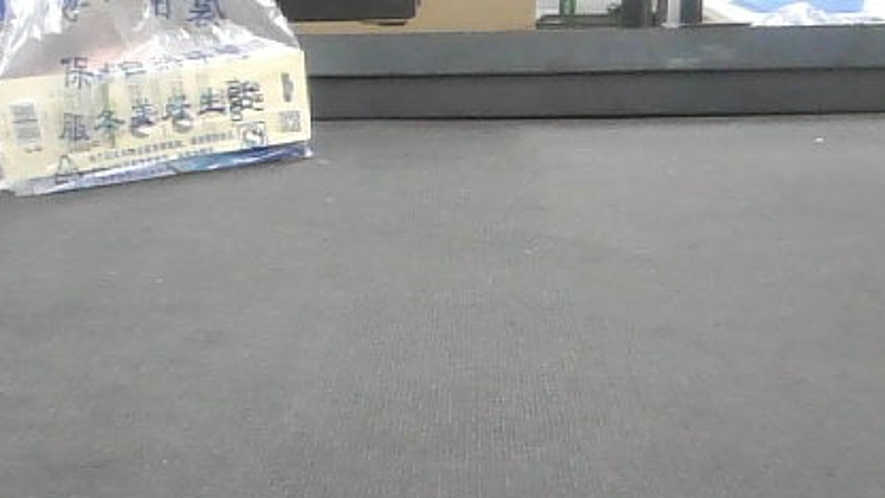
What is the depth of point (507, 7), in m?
0.999
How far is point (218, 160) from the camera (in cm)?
82.7
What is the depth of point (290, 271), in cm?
60.0
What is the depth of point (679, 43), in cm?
95.6
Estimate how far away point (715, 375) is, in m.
0.461
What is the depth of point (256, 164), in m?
0.838
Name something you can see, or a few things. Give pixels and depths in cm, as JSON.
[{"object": "clear plastic bag with box", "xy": [160, 54], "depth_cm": 79.0}]
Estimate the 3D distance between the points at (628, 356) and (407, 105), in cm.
59.0
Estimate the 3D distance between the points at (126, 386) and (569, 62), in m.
0.646
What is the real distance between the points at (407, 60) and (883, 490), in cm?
72.2
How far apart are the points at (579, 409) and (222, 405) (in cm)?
14.9
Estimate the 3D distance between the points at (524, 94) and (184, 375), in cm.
62.1
